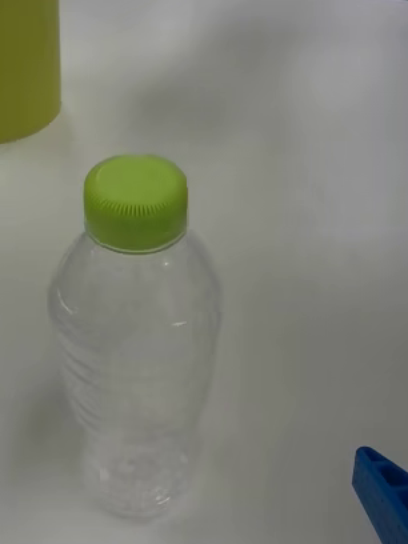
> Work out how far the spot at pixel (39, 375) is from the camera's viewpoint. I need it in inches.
13.3 inches
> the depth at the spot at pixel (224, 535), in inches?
10.9 inches
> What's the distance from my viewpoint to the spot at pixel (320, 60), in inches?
28.0 inches
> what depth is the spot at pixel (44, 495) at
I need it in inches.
11.1 inches
